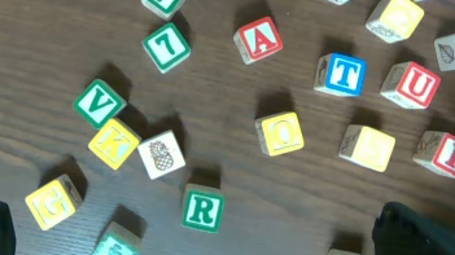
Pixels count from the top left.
When shrinking the frame from the left edge only, which survives the crop longest, the yellow cube at (114, 143) or the block at (397, 14)?
The block.
Suppose the red-edged cube at (258, 43) stays put and the yellow cube at (114, 143) is blown toward it. Would the yellow cube at (114, 143) drift to the right in the photo?
Yes.
If this photo were turned upside down, which would then appear higher in it: the red-edged cube at (258, 43) or the yellow cube at (114, 143)?
The yellow cube.
If the block at (397, 14) tows the red-edged cube at (258, 43) behind it, which way is the pair heading in the image, left or right?
Right.
If the photo is revealed on screen with a downward wipe, which of the yellow cube at (114, 143) or the red-edged cube at (258, 43) shows up first?
The red-edged cube.
